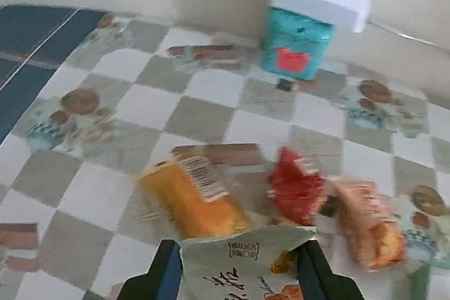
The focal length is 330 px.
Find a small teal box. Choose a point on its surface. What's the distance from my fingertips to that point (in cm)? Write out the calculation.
Where the fingertips would meet: pixel (235, 250), depth ≈ 13.1 cm
Small teal box: pixel (296, 43), depth ≈ 37.0 cm
Forward = object depth - fingertip depth = 37.0 - 13.1 = 23.9 cm
Right of the fingertips ≈ 7.1 cm
Down from the fingertips ≈ -17.8 cm
Distance = √(forward² + right² + down²) = √(23.9² + 7.1² + (-17.8)²) = 30.6 cm
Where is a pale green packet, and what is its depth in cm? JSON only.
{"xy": [242, 277], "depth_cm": 12.0}
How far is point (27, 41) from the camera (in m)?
0.418
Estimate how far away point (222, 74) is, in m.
0.411
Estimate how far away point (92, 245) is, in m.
0.270
